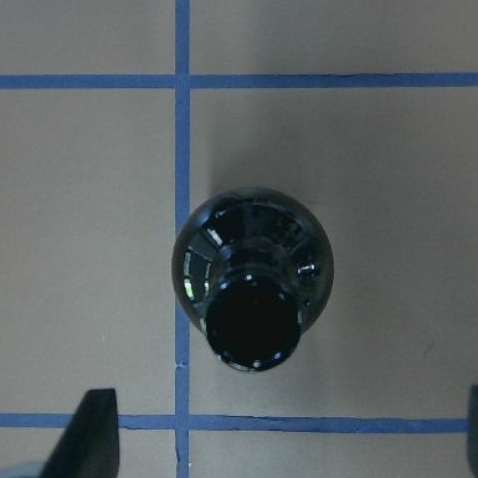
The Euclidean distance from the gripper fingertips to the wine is 3.4 centimeters.
